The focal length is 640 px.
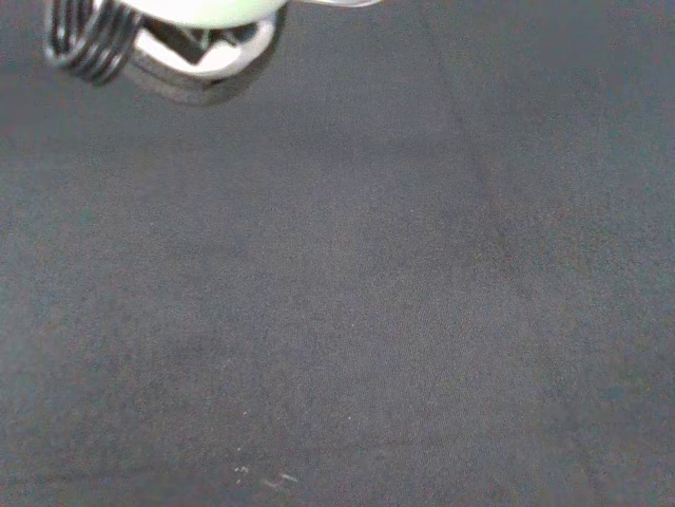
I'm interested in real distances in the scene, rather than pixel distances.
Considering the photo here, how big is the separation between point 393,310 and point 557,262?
7.7 cm

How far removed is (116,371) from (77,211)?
3.88 inches

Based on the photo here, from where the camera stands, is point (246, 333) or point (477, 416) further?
point (246, 333)

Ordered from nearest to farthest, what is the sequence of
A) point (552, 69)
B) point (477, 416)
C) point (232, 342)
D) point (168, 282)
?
point (477, 416), point (232, 342), point (168, 282), point (552, 69)

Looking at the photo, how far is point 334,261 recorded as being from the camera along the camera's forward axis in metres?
0.287

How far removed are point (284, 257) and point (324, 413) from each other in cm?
8.0

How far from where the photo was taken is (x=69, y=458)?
22.7cm

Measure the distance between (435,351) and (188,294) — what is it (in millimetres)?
107

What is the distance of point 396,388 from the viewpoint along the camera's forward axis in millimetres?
243

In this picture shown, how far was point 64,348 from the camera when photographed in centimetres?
25.8

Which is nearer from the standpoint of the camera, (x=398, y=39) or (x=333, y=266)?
(x=333, y=266)

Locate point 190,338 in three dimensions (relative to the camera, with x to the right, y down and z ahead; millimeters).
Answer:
(-61, 34, 260)

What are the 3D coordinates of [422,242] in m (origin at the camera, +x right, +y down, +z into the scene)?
(0.038, -0.005, 0.294)

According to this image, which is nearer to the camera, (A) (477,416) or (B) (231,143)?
(A) (477,416)

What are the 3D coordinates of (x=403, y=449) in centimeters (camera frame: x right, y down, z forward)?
(2.2, 6.8, 22.7)

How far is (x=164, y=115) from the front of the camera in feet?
1.194

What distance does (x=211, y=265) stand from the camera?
0.941ft

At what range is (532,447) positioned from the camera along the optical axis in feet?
0.743

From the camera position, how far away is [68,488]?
21.9cm

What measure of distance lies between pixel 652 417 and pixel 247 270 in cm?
16.9

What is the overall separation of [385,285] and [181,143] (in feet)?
0.479

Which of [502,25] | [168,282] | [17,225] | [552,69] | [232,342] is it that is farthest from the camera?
[502,25]

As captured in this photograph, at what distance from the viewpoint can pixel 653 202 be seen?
1.017 feet
